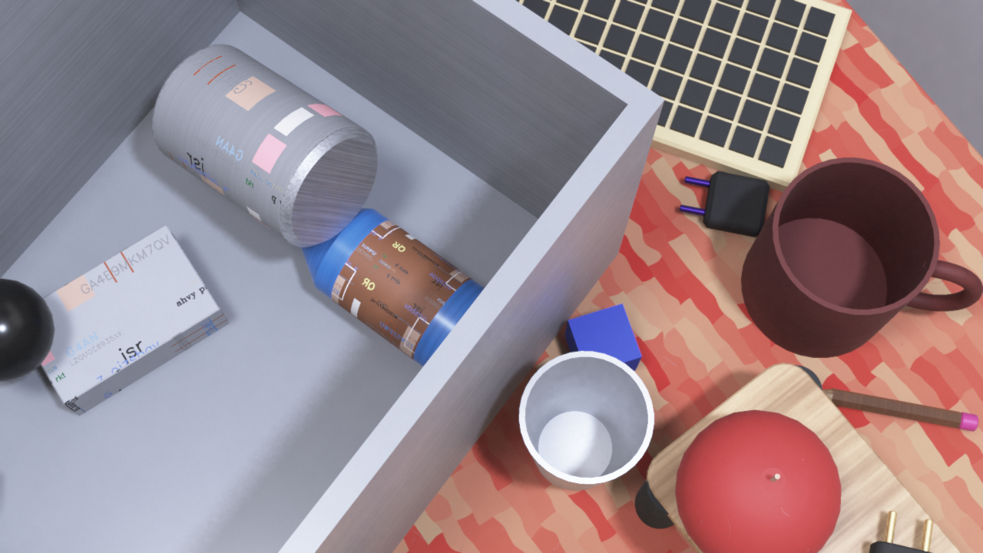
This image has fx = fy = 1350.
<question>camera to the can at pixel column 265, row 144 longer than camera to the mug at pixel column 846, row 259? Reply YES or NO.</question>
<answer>NO</answer>
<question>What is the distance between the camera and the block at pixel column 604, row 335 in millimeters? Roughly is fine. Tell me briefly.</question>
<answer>Somewhere near 773 millimeters.</answer>
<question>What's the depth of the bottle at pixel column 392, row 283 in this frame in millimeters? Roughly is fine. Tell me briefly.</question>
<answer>Roughly 754 millimeters from the viewpoint.</answer>
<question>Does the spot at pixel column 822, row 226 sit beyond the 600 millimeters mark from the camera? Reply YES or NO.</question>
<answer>YES</answer>
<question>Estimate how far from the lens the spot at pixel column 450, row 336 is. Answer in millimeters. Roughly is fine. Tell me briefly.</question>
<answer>Its depth is about 579 millimeters.</answer>
